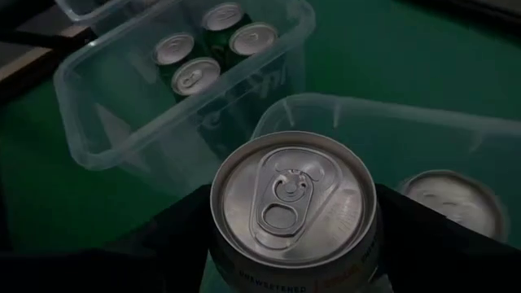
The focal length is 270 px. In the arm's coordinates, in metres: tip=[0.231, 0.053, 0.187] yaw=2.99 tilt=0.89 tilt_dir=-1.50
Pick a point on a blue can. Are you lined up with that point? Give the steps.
Blue can: at (291, 200)
Where the gripper would land if it went straight down: (288, 192)
Offset right in the image ≈ 0.004 m
Offset up in the image ≈ -0.008 m
Image right, in the arm's axes = (cos(yaw), sin(yaw)) = (cos(2.99), sin(2.99)) = (-0.989, 0.151)
Image up, in the arm's axes = (-sin(yaw), cos(yaw)) = (-0.151, -0.989)
Move = offset right × image right + offset up × image up = 0.004 × (-0.989, 0.151) + (-0.008) × (-0.151, -0.989) = (-0.003, 0.009) m
Target = tip + move = (0.231, 0.053) + (-0.003, 0.009) = (0.228, 0.062) m
Distance to move = √((-0.003)² + 0.009²) = 0.009 m
Lined up (within 0.02 m)? 0.009 < 0.02, so yes
